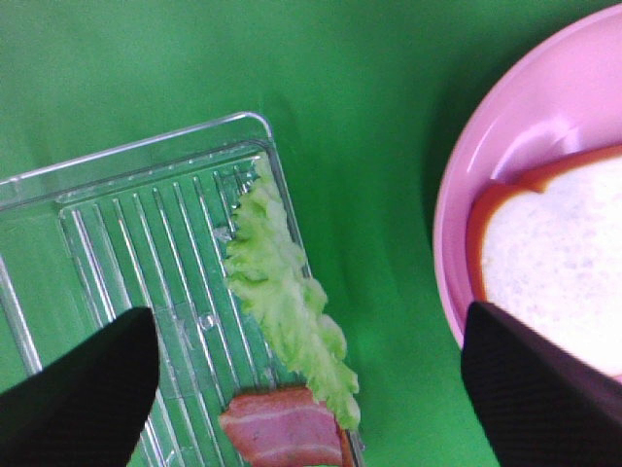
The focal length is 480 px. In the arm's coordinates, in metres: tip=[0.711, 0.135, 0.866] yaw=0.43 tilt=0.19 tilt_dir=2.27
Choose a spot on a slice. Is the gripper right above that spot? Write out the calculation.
Slice: pixel (279, 428)
Going straight down, the gripper lands at: (317, 229)
Error right in the image ≈ -0.017 m
Error up in the image ≈ -0.108 m
Image right, in the arm's axes = (cos(yaw), sin(yaw)) = (cos(0.43), sin(0.43)) = (0.909, 0.417)
Image up, in the arm's axes = (-sin(yaw), cos(yaw)) = (-0.417, 0.909)
Move = error right × image right + error up × image up = -0.017 × (0.909, 0.417) + (-0.108) × (-0.417, 0.909) = (0.030, -0.105) m
Goal = tip + move = (0.711, 0.135) + (0.030, -0.105) = (0.741, 0.030) m
Distance to move = √(0.030² + (-0.105)²) = 0.109 m
Lined up (within 0.02 m)? 0.109 ≥ 0.02, so no
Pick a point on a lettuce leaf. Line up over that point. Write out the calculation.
Lettuce leaf: pixel (286, 301)
Going straight down, the gripper lands at: (317, 229)
Error right in the image ≈ -0.013 m
Error up in the image ≈ -0.031 m
Image right, in the arm's axes = (cos(yaw), sin(yaw)) = (cos(0.43), sin(0.43)) = (0.909, 0.417)
Image up, in the arm's axes = (-sin(yaw), cos(yaw)) = (-0.417, 0.909)
Move = error right × image right + error up × image up = -0.013 × (0.909, 0.417) + (-0.031) × (-0.417, 0.909) = (0.001, -0.034) m
Goal = tip + move = (0.711, 0.135) + (0.001, -0.034) = (0.712, 0.101) m
Distance to move = √(0.001² + (-0.034)²) = 0.034 m
Lined up to begin with (within 0.02 m)? 0.034 ≥ 0.02, so no
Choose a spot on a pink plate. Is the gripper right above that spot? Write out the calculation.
Pink plate: pixel (554, 107)
Going straight down, the gripper lands at: (317, 229)
Error right in the image ≈ 0.111 m
Error up in the image ≈ 0.064 m
Image right, in the arm's axes = (cos(yaw), sin(yaw)) = (cos(0.43), sin(0.43)) = (0.909, 0.417)
Image up, in the arm's axes = (-sin(yaw), cos(yaw)) = (-0.417, 0.909)
Move = error right × image right + error up × image up = 0.111 × (0.909, 0.417) + 0.064 × (-0.417, 0.909) = (0.074, 0.104) m
Goal = tip + move = (0.711, 0.135) + (0.074, 0.104) = (0.785, 0.239) m
Distance to move = √(0.074² + 0.104²) = 0.128 m
Lined up (within 0.02 m)? 0.128 ≥ 0.02, so no
